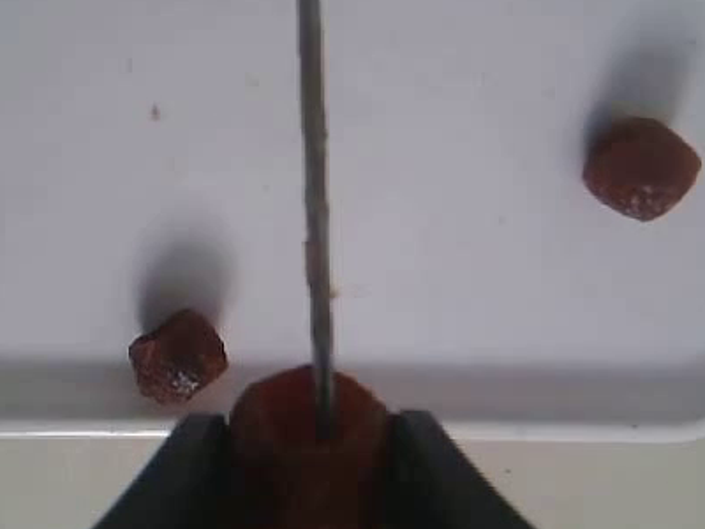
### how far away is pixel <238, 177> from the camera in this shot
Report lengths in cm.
About 23.2 cm from the camera.

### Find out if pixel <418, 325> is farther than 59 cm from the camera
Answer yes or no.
No

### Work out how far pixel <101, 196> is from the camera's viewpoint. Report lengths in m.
That's 0.228 m.

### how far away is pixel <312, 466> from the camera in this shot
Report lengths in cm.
Roughly 10.5 cm.

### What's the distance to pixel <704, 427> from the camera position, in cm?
Close to 27.3 cm.

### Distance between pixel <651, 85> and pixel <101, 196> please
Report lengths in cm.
Roughly 15.2 cm in a straight line.

